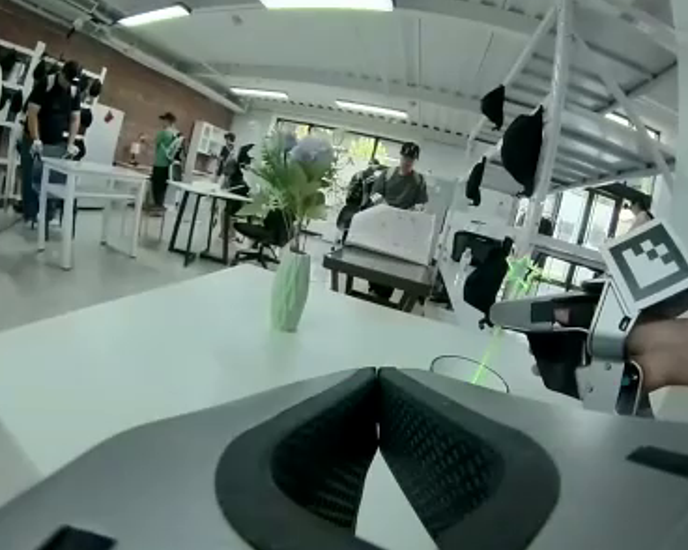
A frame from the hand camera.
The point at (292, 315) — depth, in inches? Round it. 18 in
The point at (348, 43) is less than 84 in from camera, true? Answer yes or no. No
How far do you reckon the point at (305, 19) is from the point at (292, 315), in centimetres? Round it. 403 cm
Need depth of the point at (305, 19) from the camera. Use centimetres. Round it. 275 cm
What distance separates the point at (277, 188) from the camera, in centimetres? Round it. 41 cm
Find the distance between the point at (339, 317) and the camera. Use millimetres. 592 mm
